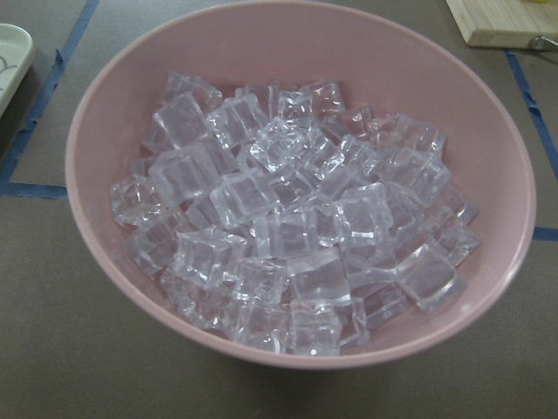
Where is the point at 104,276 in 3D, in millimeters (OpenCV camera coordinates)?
(-102, 37, 236)

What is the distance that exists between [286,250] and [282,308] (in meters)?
0.027

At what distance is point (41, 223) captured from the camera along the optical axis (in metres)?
0.250

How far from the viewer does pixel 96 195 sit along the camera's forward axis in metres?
0.169

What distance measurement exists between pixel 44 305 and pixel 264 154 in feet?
0.484

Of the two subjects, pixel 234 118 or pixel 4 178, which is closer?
pixel 234 118

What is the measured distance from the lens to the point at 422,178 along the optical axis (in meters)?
0.210

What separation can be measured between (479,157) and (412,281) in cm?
7.4

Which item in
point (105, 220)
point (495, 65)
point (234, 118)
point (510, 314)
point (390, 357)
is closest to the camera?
point (390, 357)

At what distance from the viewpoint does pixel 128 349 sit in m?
0.215

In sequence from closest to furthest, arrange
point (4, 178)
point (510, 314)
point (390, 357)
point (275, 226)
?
point (390, 357) < point (275, 226) < point (510, 314) < point (4, 178)

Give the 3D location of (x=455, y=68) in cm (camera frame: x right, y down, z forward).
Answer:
(9.3, -7.6, 21.4)

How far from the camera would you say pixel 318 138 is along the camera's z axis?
217mm

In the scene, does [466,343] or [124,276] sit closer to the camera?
[124,276]

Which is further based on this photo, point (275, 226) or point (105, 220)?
point (275, 226)

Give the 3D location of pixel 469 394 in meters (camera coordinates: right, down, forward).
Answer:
(0.102, 0.098, 0.218)

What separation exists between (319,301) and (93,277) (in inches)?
5.45

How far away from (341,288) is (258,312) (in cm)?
3.9

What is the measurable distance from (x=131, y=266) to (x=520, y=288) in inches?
9.15

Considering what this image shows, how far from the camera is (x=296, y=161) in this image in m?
0.212

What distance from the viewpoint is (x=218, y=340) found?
12.9cm

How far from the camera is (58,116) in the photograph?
29.7 cm

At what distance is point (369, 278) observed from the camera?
188mm
